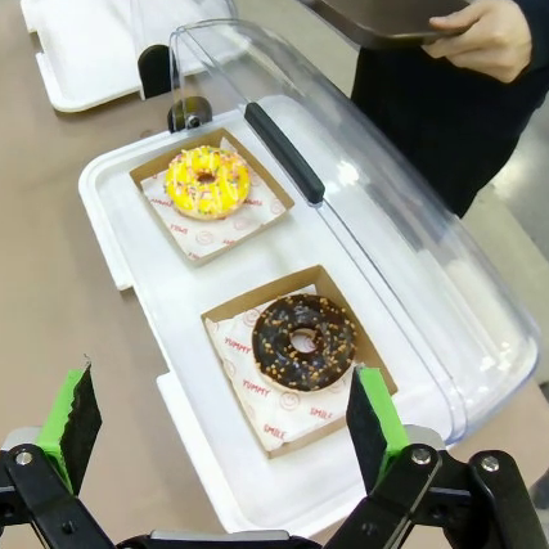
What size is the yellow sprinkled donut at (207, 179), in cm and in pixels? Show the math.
Actual size ≈ 9.3 cm
Opposite edges: (165, 183), (250, 183)
Size in pixels = 250 - 165 = 85 px
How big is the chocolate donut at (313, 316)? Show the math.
Actual size ≈ 9.1 cm
Opposite edges: (252, 342), (354, 342)
Size in pixels = 354 - 252 = 102 px
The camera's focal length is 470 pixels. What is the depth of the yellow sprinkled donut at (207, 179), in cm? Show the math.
Depth = focal length · actual size / size in pixels = 470 · 9.3 / 85 = 51.4 cm
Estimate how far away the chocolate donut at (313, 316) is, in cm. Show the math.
Depth = focal length · actual size / size in pixels = 470 · 9.1 / 102 = 41.9 cm
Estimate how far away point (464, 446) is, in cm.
37.1
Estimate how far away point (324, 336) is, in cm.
40.0
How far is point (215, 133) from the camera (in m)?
0.546
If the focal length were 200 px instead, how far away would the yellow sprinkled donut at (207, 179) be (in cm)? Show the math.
Depth = focal length · actual size / size in pixels = 200 · 9.3 / 85 = 21.9 cm
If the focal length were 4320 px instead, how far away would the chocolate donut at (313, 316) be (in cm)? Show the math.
Depth = focal length · actual size / size in pixels = 4320 · 9.1 / 102 = 385.4 cm
